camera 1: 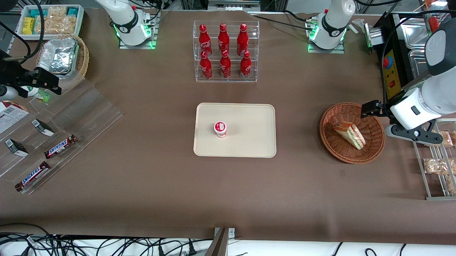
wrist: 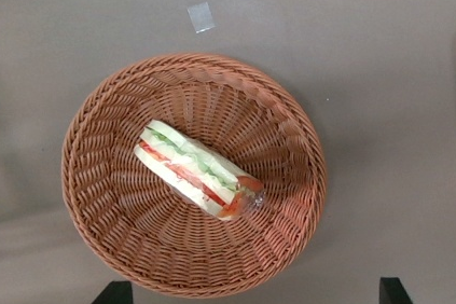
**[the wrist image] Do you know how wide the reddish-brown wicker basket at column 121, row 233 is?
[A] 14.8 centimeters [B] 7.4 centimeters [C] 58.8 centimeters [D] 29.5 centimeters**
D

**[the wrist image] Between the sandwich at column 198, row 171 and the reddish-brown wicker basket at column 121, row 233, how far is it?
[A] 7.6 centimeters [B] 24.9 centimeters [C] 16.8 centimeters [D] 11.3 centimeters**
C

